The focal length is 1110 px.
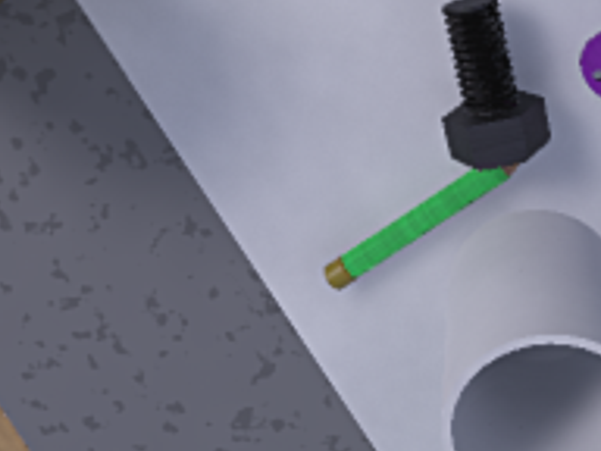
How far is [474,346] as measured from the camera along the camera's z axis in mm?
337

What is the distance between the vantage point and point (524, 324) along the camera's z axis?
0.330 metres

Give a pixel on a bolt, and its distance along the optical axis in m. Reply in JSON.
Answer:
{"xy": [489, 92], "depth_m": 0.366}

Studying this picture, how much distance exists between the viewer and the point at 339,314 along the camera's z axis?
0.436m

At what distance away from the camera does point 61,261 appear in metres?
0.445

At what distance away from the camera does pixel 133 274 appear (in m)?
0.443

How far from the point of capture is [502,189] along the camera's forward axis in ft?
1.330

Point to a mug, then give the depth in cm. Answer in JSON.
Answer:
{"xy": [561, 399], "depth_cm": 40.1}

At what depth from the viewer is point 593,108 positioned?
38.8 centimetres

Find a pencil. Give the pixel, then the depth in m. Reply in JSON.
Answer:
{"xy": [414, 223], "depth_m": 0.405}

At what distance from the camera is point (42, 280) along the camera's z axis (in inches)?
17.68
